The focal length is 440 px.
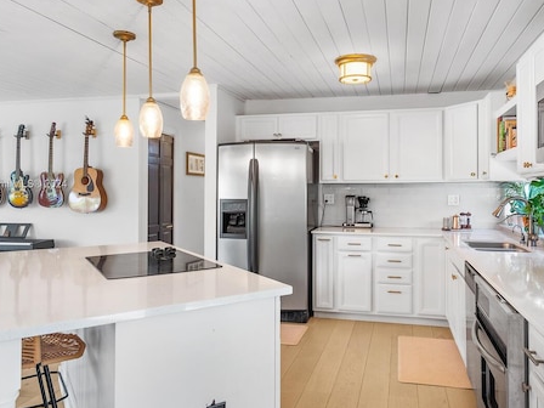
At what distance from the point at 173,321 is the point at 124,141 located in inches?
62.9

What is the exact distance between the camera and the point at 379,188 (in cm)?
473

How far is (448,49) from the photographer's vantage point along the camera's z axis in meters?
3.20

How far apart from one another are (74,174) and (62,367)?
2641mm

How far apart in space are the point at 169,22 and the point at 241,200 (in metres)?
1.90

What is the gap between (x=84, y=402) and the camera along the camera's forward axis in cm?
222

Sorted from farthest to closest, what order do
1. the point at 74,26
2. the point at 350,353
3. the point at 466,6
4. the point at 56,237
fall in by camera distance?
the point at 56,237 > the point at 350,353 > the point at 74,26 > the point at 466,6

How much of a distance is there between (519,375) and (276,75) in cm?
320

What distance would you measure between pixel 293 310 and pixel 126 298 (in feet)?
9.23

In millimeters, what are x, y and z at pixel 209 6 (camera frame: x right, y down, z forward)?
(-359, -1143, 2502)

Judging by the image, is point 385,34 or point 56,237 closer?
point 385,34

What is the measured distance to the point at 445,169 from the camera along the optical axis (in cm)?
424

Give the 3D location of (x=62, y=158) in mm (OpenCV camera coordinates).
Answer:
(-2416, -535, 5217)

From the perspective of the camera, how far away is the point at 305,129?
4653 mm

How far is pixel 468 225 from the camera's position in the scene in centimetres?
431

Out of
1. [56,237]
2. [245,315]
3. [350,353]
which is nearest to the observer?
[245,315]

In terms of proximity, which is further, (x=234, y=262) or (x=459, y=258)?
(x=234, y=262)

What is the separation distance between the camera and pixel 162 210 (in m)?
5.67

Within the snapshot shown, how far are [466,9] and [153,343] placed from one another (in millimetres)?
2422

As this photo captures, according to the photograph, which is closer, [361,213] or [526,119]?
[526,119]

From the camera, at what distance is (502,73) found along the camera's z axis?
3854 millimetres

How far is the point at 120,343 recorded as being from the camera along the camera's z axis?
152 cm

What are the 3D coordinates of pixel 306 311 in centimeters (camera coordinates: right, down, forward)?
(34, 104, 427)
